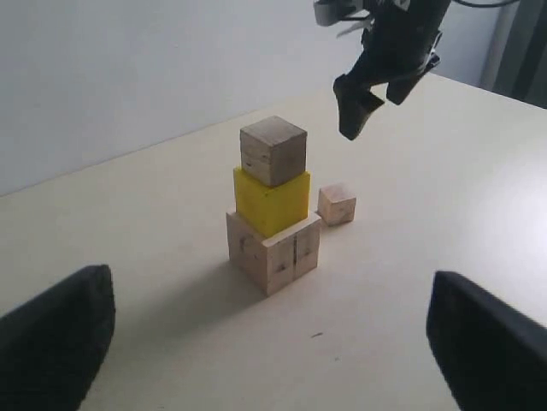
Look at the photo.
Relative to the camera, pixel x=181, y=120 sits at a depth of 0.785 m.
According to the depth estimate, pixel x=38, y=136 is 0.641 m from the camera.
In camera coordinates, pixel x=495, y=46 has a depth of 1.355 m.
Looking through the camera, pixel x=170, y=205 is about 0.628 m away.
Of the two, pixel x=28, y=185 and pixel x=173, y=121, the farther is pixel x=173, y=121.
